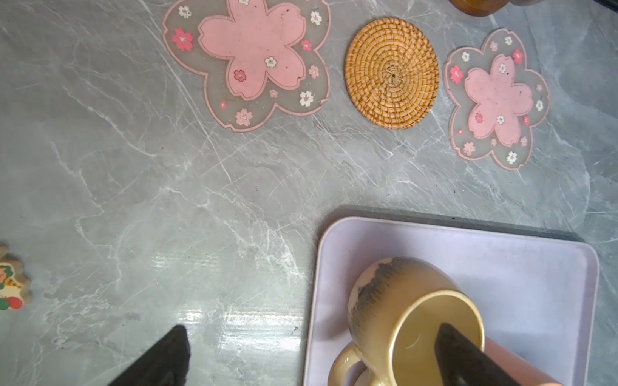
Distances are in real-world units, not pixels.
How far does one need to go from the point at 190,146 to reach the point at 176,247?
0.09 meters

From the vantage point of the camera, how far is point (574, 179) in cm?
32.7

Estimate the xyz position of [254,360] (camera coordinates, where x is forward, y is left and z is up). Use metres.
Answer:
(0.247, 0.053, -0.153)

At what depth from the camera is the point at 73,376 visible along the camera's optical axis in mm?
217

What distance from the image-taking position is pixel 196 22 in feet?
0.75

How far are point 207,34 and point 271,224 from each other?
0.17 metres

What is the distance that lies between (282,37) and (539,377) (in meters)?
0.36

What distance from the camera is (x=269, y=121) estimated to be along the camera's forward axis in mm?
246

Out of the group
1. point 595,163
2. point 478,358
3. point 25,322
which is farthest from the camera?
point 595,163

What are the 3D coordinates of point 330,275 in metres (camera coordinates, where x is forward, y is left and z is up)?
(0.258, -0.022, -0.079)

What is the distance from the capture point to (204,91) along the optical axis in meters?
0.23

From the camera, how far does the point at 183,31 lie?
0.23 metres

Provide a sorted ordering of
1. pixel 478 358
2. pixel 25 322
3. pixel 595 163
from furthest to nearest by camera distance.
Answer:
pixel 595 163, pixel 25 322, pixel 478 358

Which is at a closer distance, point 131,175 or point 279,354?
point 131,175

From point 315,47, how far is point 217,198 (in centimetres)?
16.7

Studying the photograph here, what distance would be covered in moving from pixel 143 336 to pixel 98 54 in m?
0.23

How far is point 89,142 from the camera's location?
216mm

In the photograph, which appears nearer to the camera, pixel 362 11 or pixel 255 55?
pixel 255 55

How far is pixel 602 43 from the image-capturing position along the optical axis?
332 millimetres

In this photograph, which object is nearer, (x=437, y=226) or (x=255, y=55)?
(x=255, y=55)

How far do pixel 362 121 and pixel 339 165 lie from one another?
0.165ft

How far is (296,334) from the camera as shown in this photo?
0.838 feet

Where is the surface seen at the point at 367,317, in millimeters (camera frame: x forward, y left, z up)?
(199, -46, -92)
